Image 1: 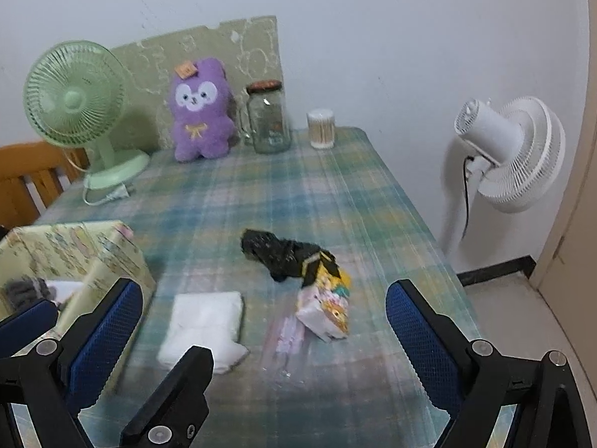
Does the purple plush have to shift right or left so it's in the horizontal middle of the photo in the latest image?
right
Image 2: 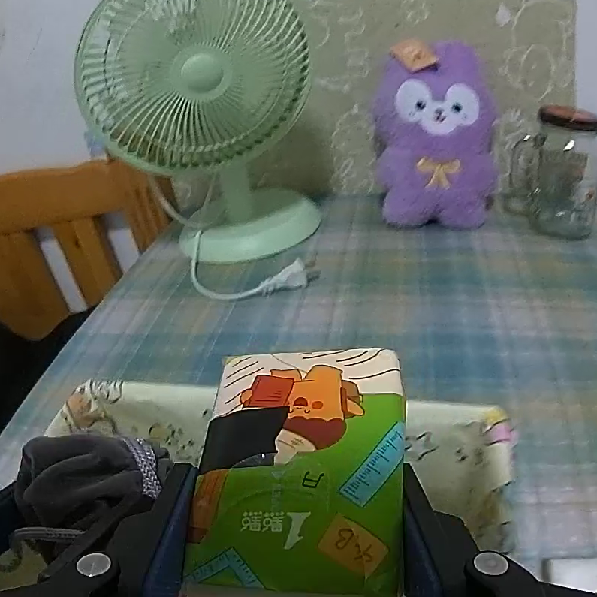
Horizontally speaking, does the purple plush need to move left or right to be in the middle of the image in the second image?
left
